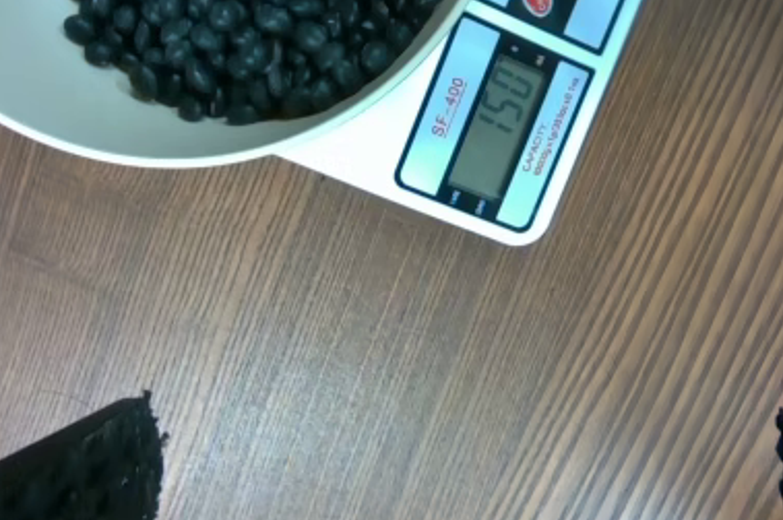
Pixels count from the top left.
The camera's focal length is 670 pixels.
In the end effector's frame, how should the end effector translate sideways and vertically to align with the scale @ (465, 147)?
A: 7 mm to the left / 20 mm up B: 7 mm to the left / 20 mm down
B
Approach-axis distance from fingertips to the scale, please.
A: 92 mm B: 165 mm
B
